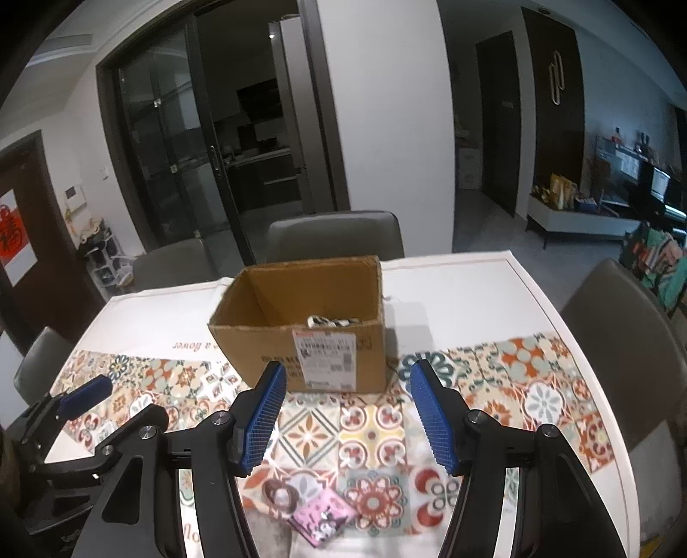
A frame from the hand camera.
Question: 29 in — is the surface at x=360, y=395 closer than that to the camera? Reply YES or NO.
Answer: YES.

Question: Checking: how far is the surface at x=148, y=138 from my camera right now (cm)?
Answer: The depth is 113.5 cm.

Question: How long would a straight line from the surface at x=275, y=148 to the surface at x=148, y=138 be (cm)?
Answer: About 210.8 cm, straight-line.

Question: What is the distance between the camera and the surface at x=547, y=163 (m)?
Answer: Around 1.658 m.

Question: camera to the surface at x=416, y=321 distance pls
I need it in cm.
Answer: The surface at x=416, y=321 sits about 47.6 cm away.

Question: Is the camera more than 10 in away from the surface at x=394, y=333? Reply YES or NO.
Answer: YES.

